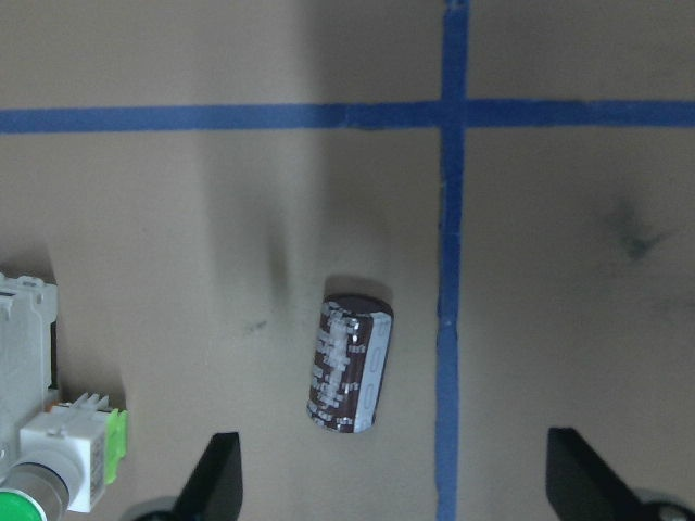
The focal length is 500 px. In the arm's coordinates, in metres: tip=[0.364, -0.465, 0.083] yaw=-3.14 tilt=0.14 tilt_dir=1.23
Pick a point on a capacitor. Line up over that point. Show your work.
Capacitor: at (355, 325)
Where the gripper would land: (385, 375)
Error right in the image: about -0.012 m
Error up in the image: about 0.024 m
Image right, in the arm's axes = (cos(yaw), sin(yaw)) = (cos(-3.14), sin(-3.14)) = (-1.000, -0.002)
Image up, in the arm's axes = (-sin(yaw), cos(yaw)) = (0.002, -1.000)
Move = error right * image right + error up * image up = -0.012 * (-1.000, -0.002) + 0.024 * (0.002, -1.000) = (0.012, -0.024) m
New position = tip + move = (0.364, -0.465) + (0.012, -0.024) = (0.376, -0.489) m
Length of the move = sqrt(0.012^2 + (-0.024)^2) = 0.027 m
Lined up to begin with (within 0.02 m)? 0.027 >= 0.02, so no
